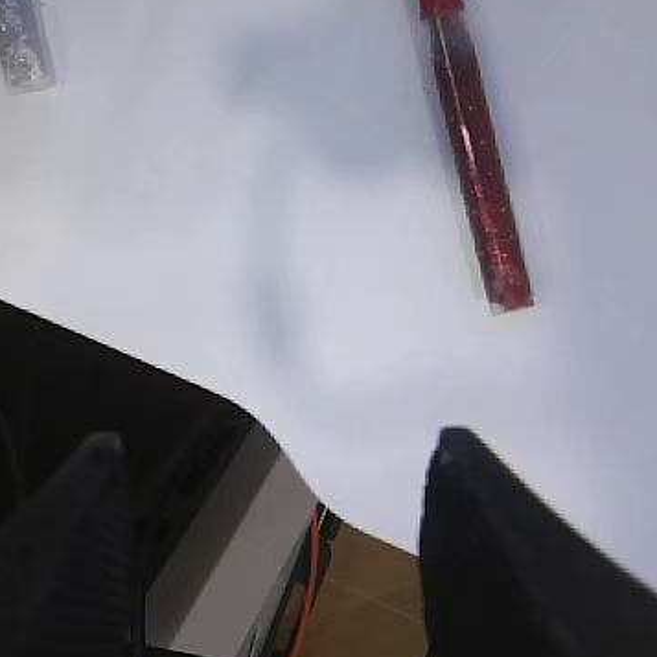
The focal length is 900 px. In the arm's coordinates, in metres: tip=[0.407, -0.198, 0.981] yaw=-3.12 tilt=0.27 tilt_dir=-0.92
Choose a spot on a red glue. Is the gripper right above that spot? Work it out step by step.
Red glue: pixel (470, 137)
Spot straight below the gripper: (350, 224)
Gap right in the image ≈ 0.039 m
Gap up in the image ≈ 0.030 m
Image right, in the arm's axes = (cos(yaw), sin(yaw)) = (cos(-3.12), sin(-3.12)) = (-1.000, -0.022)
Image up, in the arm's axes = (-sin(yaw), cos(yaw)) = (0.022, -1.000)
Move = gap right * image right + gap up * image up = 0.039 * (-1.000, -0.022) + 0.030 * (0.022, -1.000) = (-0.038, -0.031) m
New position = tip + move = (0.407, -0.198) + (-0.038, -0.031) = (0.369, -0.229) m
Distance to move = sqrt((-0.038)^2 + (-0.031)^2) = 0.049 m
Lined up (within 0.02 m)? 0.049 >= 0.02, so no
